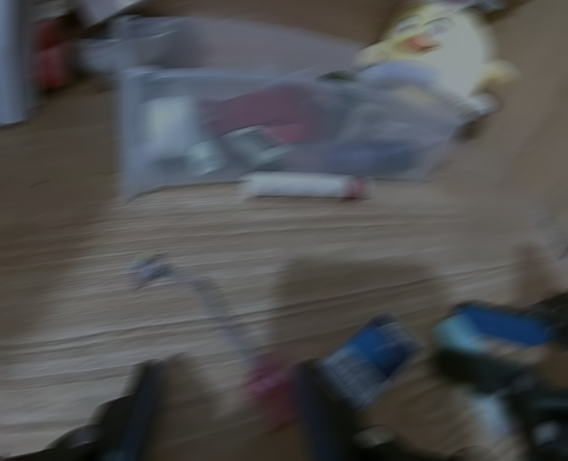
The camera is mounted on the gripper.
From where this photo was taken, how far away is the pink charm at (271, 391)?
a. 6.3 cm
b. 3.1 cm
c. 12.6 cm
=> c.
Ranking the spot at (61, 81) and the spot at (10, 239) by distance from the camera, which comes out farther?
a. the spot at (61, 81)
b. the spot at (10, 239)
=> a.
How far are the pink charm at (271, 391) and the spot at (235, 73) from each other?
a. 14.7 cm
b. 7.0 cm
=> a.
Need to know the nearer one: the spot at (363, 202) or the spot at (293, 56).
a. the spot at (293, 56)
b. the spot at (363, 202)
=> b.
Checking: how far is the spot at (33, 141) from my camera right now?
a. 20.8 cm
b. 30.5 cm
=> a.
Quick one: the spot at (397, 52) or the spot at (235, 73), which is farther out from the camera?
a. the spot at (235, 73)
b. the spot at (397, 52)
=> b.
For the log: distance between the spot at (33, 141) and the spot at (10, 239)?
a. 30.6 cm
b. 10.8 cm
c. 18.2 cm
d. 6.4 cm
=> b.
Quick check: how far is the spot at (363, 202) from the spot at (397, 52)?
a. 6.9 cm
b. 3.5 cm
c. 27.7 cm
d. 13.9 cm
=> c.
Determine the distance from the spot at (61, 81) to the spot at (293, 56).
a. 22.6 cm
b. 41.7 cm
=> a.
